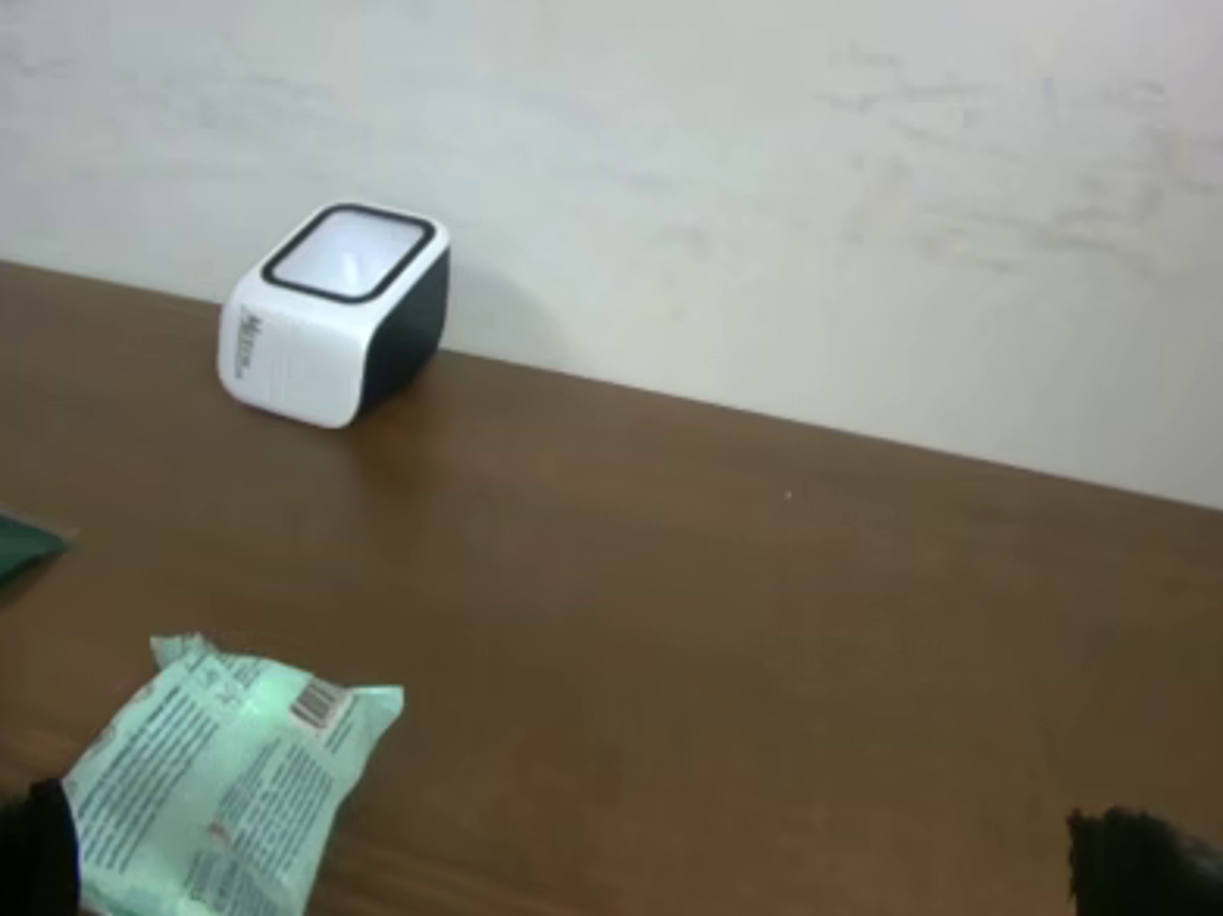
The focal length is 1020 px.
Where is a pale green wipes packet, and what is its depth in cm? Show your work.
Pixel: (220, 770)
Opposite edges: (91, 744), (319, 853)
Apparent size = sqrt((319 - 91)^2 + (853 - 744)^2) = 253 px
True size ≈ 6.6 cm
Distance = focal length * true size / apparent size = 1020 * 6.6 / 253 = 26.6 cm
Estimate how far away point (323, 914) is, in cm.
28.2
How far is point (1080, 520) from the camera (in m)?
0.544
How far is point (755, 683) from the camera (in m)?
0.395
